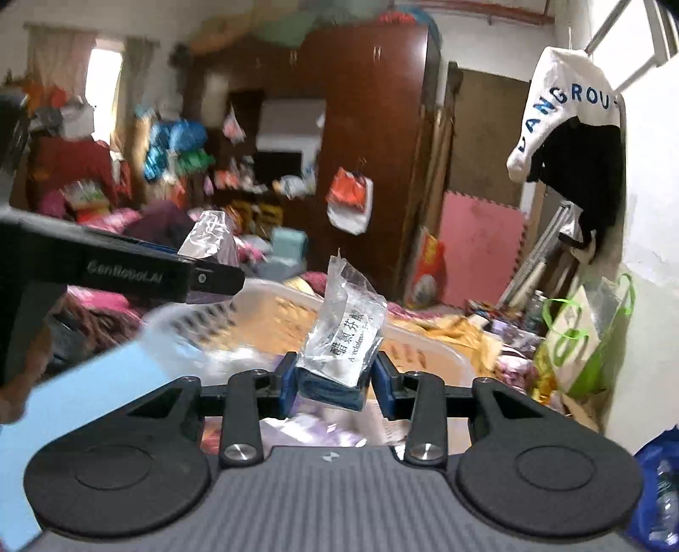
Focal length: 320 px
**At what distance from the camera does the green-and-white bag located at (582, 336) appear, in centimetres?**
66.5

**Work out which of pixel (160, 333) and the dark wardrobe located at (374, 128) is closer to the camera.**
pixel (160, 333)

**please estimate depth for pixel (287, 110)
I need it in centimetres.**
294.9

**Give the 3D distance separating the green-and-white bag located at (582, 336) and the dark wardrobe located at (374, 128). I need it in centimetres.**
207.2

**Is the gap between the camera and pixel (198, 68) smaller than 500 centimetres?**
yes

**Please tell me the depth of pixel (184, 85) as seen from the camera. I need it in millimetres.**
2895

